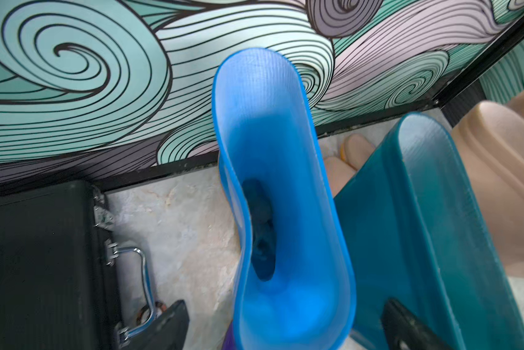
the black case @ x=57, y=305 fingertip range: 0.301 m
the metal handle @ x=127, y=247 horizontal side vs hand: left
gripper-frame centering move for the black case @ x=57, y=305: left 0.258 m, then down 0.127 m
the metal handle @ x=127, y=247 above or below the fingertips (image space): above
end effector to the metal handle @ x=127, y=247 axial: 0.170 m
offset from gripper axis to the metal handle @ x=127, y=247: left 0.232 m, then down 0.120 m
